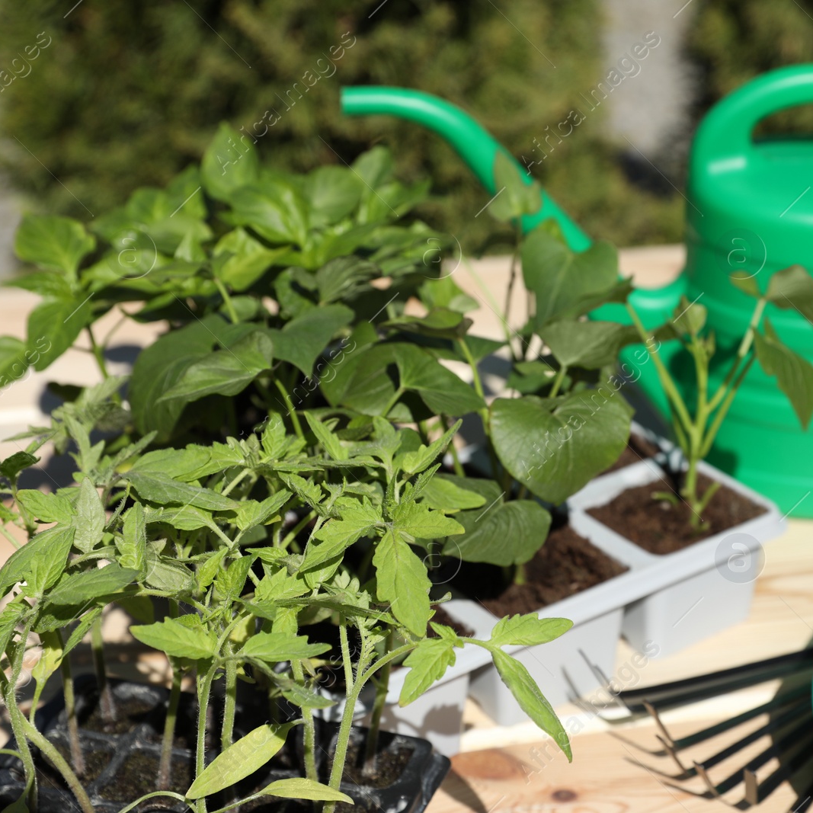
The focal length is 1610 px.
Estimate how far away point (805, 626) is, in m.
0.715
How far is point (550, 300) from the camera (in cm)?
68.2
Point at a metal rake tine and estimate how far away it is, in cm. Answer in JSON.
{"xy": [722, 678], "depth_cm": 67.6}
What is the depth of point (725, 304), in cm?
75.9
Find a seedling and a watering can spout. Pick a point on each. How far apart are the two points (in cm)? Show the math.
Seedling: at (721, 392), depth ~ 71.3 cm
Watering can spout: at (459, 140), depth ~ 79.0 cm
Difference across the image ~ 17.4 cm
Depth difference = 79.0 - 71.3 = 7.7 cm
Distance = sqrt(difference across the image**2 + depth difference**2) = sqrt(17.4**2 + 7.7**2) = 19.0 cm
